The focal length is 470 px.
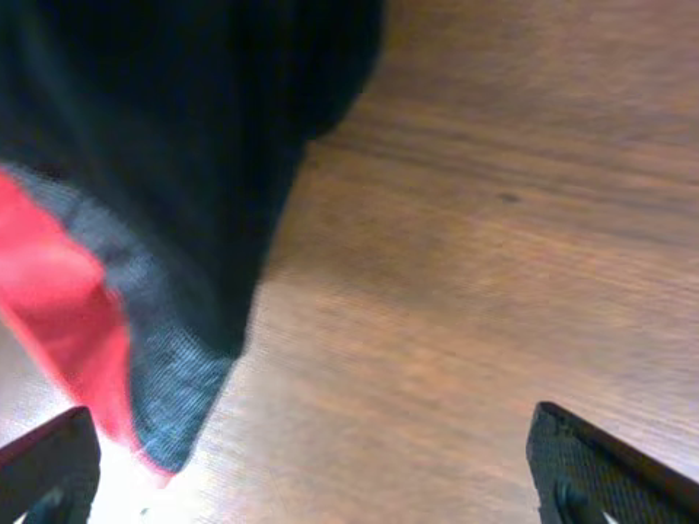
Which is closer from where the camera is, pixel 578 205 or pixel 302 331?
pixel 578 205

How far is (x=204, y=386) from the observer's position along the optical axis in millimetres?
128

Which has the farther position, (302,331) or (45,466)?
(302,331)

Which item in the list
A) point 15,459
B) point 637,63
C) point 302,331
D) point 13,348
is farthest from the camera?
point 13,348

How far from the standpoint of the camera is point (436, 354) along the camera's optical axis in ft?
0.628

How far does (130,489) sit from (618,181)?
0.852 ft

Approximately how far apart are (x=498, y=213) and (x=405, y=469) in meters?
0.112

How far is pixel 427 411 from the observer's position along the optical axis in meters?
0.195

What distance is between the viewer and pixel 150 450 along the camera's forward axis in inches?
5.22

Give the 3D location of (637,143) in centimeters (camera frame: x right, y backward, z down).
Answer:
(9.8, -16.8, -4.1)

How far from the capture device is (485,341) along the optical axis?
0.613 feet

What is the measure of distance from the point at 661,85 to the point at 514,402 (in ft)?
0.404

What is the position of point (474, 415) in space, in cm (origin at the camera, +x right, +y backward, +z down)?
(4.9, -19.1, 6.1)

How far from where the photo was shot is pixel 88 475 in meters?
0.088

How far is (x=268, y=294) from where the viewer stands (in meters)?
0.204

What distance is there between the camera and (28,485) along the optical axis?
0.227 feet

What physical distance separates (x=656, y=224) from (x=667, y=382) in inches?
2.22

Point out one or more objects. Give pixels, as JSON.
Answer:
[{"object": "black garment", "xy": [185, 131]}, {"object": "grey knit band", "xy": [165, 335]}]
